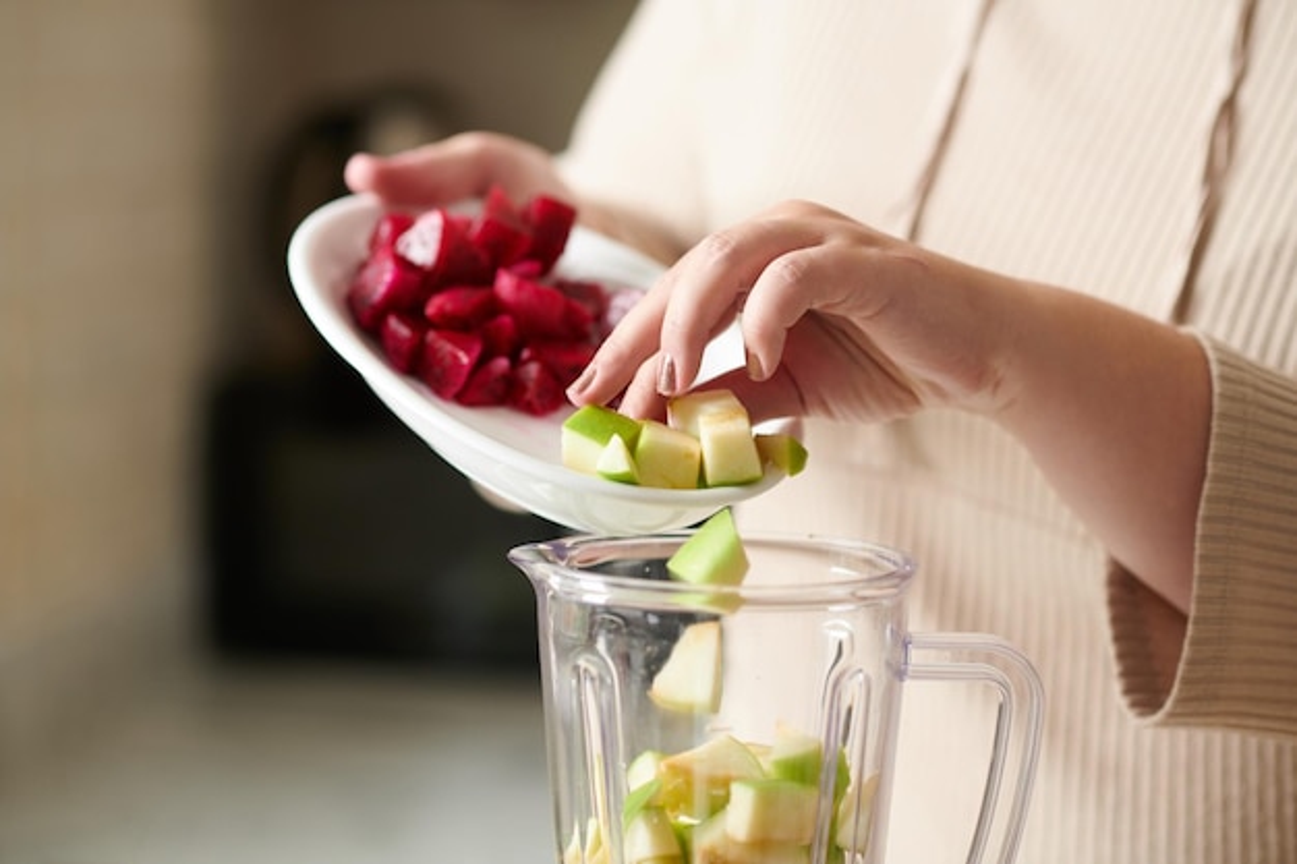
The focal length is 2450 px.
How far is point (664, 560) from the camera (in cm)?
74.3
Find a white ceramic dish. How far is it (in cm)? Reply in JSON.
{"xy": [496, 432], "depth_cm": 84.2}
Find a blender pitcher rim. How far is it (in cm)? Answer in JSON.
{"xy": [811, 591], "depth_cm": 69.6}
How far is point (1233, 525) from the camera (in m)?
0.849
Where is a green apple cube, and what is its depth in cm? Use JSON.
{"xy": [705, 778], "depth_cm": 70.9}
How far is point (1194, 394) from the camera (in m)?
0.846
